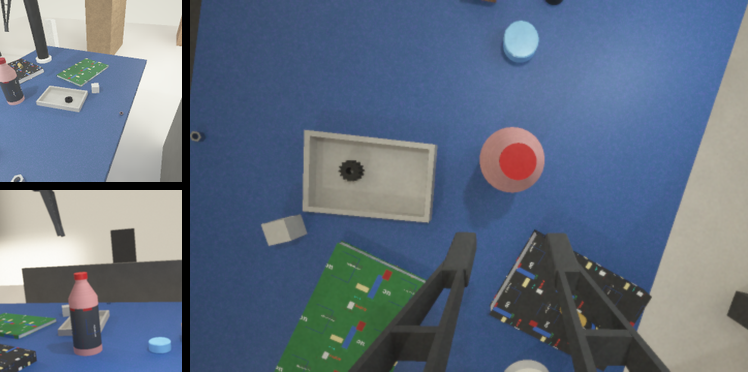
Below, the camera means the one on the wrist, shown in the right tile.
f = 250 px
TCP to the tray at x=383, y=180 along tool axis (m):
0.25
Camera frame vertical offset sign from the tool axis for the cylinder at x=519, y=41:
up
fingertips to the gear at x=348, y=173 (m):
0.34
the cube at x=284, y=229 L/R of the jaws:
left
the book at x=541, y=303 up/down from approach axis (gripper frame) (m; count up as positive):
-0.24
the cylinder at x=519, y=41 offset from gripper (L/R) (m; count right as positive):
+0.01
